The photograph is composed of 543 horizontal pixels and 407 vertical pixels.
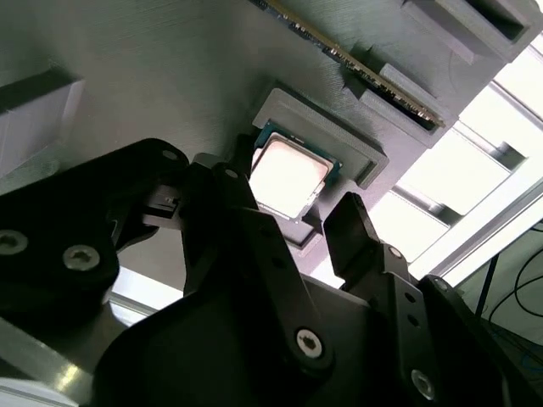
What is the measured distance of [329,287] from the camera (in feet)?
0.298

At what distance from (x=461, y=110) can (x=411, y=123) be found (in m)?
0.039

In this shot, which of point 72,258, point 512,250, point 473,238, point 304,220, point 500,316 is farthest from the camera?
point 500,316

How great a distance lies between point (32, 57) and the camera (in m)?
0.133

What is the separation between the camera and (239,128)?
0.482ft

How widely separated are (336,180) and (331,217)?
0.017 metres

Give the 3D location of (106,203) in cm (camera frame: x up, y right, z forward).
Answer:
(0.0, -4.0, 8.1)

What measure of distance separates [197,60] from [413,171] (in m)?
0.113

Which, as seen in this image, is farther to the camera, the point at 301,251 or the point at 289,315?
the point at 301,251

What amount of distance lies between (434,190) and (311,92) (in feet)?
0.277

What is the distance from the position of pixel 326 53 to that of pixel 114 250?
10.2 centimetres

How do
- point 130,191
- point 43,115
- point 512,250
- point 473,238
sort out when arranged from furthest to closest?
point 512,250, point 473,238, point 43,115, point 130,191

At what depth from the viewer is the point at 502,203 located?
0.174 meters

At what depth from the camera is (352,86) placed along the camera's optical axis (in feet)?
0.420

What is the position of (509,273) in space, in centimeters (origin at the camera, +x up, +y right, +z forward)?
(-24.9, 82.5, 114.9)

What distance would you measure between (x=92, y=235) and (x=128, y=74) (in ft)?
0.295

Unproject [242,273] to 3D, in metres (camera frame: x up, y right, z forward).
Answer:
(-0.016, -0.007, 0.077)

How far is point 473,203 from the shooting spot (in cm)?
17.5

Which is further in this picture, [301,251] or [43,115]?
[301,251]

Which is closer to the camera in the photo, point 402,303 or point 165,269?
point 402,303

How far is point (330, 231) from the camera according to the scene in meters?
0.150

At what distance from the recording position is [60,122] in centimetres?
14.3

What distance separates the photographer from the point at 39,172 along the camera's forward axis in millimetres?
160
